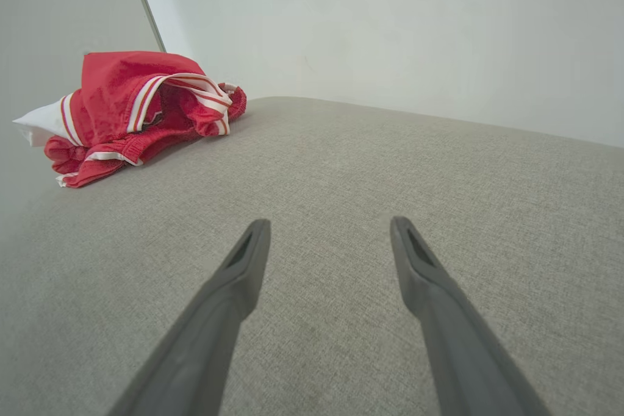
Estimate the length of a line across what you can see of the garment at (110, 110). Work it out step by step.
Actual span ~ 23.1 cm
Edge pixels: (29, 140), (206, 76)
Span in the image = sqrt((206 - 29)**2 + (140 - 76)**2) = 188 px
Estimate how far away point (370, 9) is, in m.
0.539
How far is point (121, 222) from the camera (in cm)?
25.9
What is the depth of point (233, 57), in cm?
84.6
